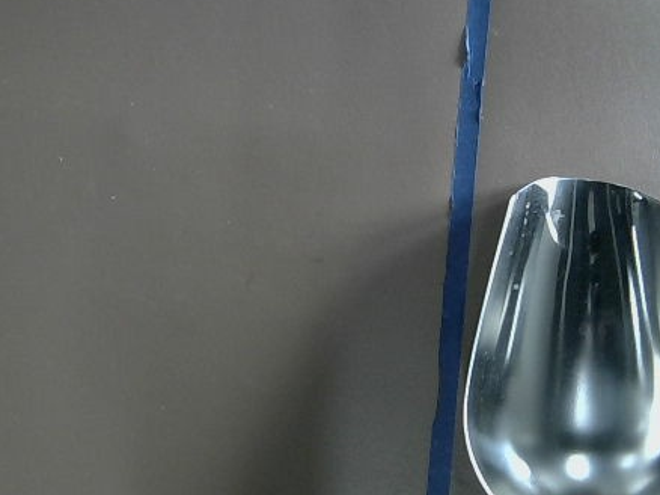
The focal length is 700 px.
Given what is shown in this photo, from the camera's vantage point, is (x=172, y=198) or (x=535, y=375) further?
(x=172, y=198)

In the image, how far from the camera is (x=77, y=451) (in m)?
0.326

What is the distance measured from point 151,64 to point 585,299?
0.710 feet

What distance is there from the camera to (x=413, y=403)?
31.3 centimetres

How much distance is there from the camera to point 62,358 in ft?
1.067

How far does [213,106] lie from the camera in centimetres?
31.5

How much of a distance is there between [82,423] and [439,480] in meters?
0.164

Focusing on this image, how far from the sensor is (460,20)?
30.5 cm

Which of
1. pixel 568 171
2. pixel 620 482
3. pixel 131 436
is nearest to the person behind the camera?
pixel 620 482

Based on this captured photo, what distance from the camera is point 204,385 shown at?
12.62 inches

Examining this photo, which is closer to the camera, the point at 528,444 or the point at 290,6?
the point at 528,444

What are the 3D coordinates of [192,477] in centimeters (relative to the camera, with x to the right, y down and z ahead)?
(-6.2, 10.4, 32.2)

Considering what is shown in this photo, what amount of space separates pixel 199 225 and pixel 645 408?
0.668 feet

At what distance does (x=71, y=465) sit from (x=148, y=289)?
0.088 m

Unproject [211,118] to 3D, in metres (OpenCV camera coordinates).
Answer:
(-0.053, -0.058, 0.316)

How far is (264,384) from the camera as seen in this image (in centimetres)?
31.8

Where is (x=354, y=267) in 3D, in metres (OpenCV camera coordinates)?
(0.011, 0.009, 0.313)

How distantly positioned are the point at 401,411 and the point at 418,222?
0.085 metres

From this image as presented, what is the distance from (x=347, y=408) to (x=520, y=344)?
0.083 meters

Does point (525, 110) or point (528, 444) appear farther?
point (525, 110)

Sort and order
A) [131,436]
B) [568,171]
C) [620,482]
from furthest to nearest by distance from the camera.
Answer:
[131,436] > [568,171] > [620,482]

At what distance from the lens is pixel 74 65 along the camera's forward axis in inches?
12.60

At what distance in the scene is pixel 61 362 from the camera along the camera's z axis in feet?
1.067
